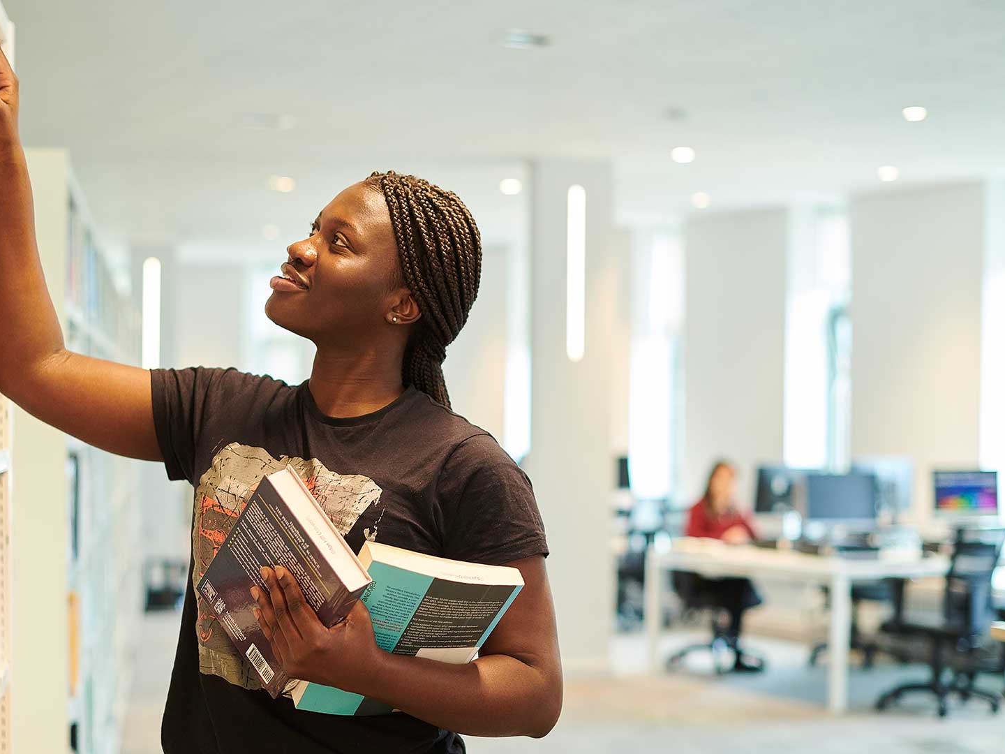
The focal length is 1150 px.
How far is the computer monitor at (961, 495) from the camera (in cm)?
681.2
